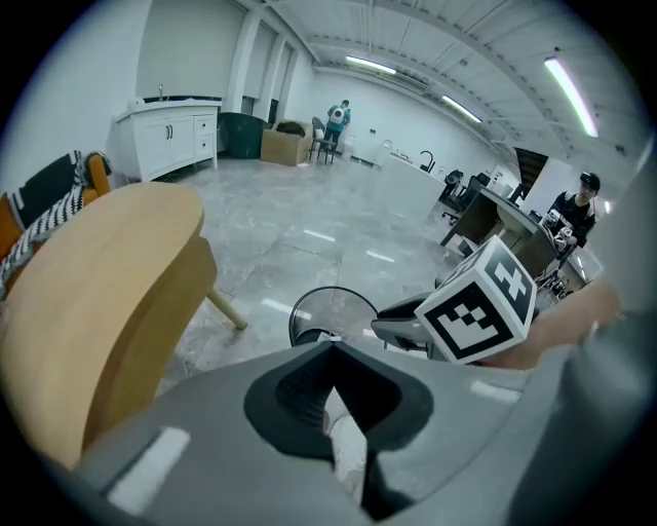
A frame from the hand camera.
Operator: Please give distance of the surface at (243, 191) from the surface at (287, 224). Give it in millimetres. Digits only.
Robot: 637
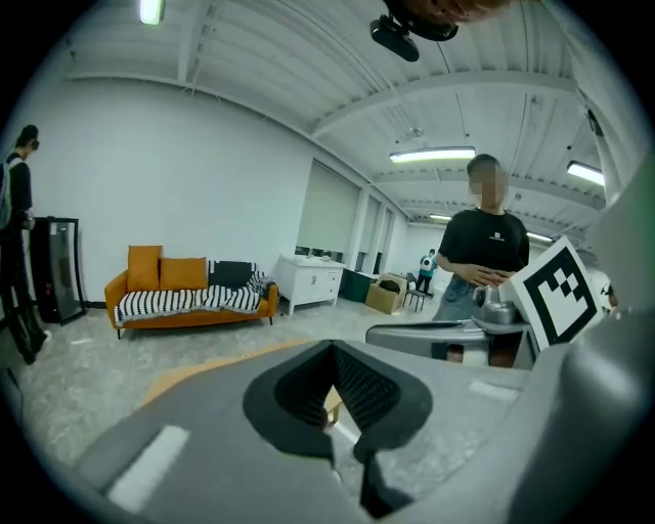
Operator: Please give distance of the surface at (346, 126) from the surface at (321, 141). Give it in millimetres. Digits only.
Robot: 454
